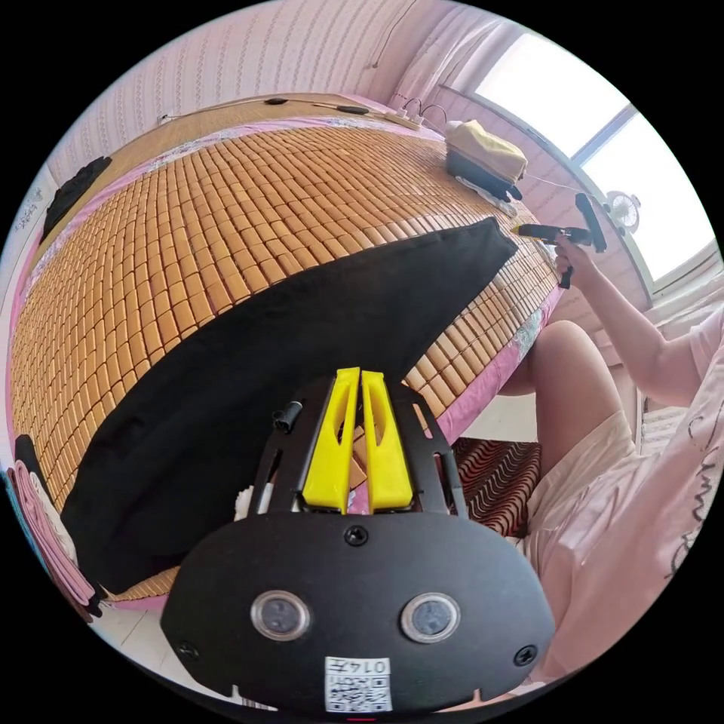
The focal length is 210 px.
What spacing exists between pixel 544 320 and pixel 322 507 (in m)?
0.653

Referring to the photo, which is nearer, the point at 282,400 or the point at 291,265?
the point at 282,400

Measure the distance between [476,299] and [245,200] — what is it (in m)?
0.451

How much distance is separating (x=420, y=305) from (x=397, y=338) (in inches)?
2.78

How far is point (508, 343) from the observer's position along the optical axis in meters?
0.342

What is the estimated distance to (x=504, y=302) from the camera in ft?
1.188

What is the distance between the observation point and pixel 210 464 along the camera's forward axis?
0.168 meters

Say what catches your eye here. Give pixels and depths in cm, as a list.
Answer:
- striped rug (490, 483): 35.3 cm
- black long pants (264, 362): 21.0 cm

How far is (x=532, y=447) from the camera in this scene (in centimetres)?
34.4

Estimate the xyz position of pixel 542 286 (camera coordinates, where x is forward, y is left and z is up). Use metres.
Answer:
(0.454, -0.514, 0.236)

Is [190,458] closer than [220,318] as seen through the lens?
Yes

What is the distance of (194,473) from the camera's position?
0.523 feet

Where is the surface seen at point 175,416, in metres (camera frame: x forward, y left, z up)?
(0.166, 0.197, -0.050)

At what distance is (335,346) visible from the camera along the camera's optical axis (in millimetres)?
237

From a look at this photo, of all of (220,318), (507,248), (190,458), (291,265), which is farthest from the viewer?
(507,248)

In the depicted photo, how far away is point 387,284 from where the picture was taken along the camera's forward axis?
282mm

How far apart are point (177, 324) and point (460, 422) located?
39.7 centimetres

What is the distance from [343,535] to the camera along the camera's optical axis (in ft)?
0.150
